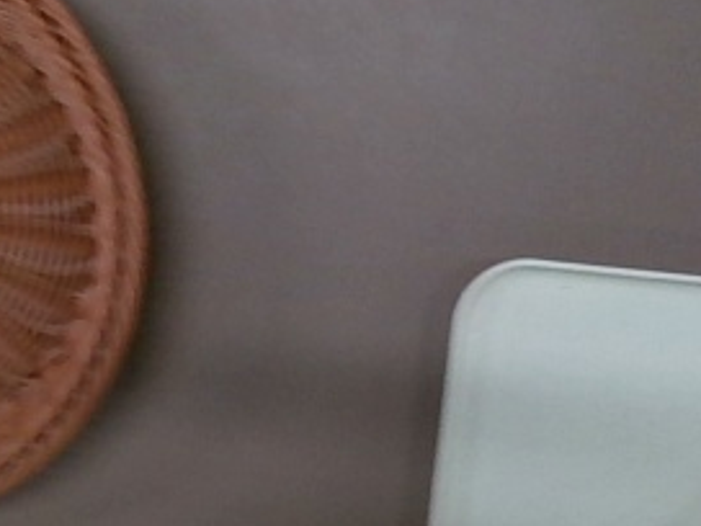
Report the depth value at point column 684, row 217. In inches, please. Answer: 19.1
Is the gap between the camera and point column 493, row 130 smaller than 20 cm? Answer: nope
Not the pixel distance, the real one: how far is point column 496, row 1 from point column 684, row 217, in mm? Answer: 134
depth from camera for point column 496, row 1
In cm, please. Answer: 48.2
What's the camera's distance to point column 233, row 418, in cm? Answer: 50.9
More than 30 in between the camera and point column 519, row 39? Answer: nope
